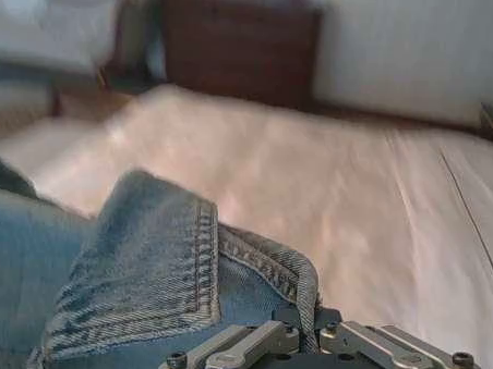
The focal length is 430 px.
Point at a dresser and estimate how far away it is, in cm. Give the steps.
Location: (239, 41)
Opposite edges: (162, 34), (315, 53)
Size in pixels = √((315 - 162)² + (53 - 34)²) = 154 px
Real size ≈ 113.5 cm
Distance = focal length · real size / size in pixels = 430 · 113.5 / 154 = 316.9 cm
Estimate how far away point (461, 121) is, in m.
3.598
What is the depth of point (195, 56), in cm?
317.6
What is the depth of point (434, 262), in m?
0.996
